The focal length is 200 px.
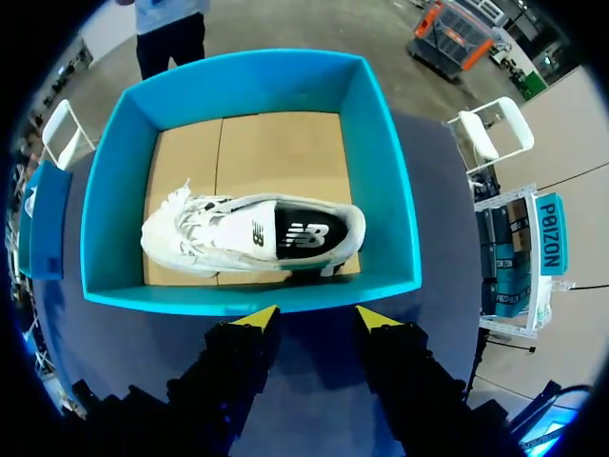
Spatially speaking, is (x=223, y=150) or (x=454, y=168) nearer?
(x=223, y=150)

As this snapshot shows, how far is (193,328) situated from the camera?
0.791 ft

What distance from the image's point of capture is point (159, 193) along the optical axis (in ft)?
0.828

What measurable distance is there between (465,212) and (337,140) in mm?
317

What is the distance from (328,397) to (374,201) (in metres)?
0.323

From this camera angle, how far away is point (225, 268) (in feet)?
0.613

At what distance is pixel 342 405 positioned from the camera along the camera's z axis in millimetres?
259

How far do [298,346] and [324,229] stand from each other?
177 millimetres

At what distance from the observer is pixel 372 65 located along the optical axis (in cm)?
140.0

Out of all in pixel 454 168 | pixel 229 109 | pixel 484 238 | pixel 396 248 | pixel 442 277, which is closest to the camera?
pixel 396 248

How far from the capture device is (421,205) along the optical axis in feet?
1.091

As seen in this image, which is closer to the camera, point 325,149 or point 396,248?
point 396,248

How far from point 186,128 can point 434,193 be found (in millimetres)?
487

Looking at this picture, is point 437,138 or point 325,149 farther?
point 437,138

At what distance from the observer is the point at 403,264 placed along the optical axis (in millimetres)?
178

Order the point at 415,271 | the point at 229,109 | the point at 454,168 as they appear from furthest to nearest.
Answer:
the point at 454,168 > the point at 229,109 > the point at 415,271

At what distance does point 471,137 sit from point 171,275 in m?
1.571

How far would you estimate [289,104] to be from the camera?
286mm

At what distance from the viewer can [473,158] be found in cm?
148.2

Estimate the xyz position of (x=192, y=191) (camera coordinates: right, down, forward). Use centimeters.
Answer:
(-19.5, -6.6, 26.4)

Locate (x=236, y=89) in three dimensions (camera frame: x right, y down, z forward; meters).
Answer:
(-0.123, -0.219, 0.226)

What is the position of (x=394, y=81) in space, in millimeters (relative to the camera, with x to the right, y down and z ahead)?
(737, -1470, 1410)

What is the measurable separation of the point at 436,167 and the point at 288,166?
30.3 cm
